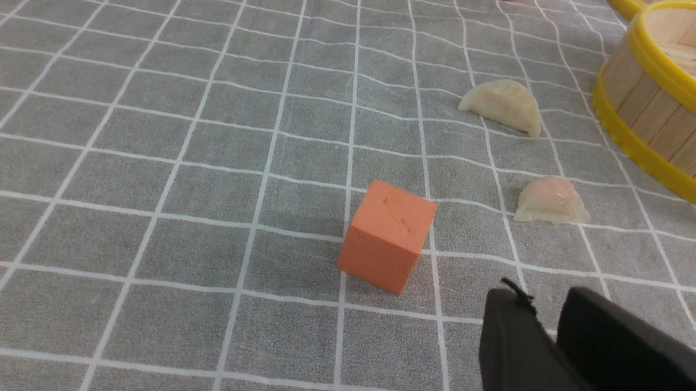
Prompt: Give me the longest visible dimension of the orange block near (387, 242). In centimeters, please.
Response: 5

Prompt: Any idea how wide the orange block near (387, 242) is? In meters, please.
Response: 0.03

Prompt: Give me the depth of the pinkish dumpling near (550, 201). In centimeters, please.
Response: 31

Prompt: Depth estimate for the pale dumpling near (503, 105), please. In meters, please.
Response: 0.36

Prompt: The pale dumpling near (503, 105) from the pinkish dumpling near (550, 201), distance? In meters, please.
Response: 0.09

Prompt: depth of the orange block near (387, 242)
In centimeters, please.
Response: 22

